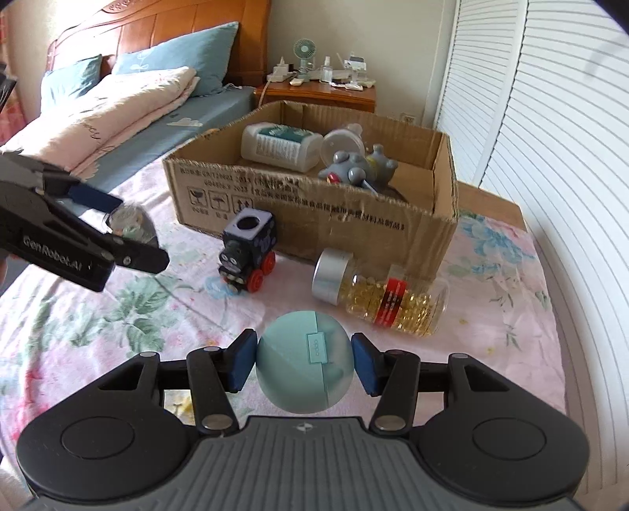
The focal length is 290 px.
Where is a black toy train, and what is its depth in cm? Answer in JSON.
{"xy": [250, 238], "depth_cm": 20.2}
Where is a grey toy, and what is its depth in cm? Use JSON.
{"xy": [372, 171], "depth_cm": 27.5}
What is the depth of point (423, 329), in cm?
19.3
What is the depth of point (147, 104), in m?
0.758
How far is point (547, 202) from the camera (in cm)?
37.3
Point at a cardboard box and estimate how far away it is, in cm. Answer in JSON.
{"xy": [210, 181], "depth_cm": 22.9}
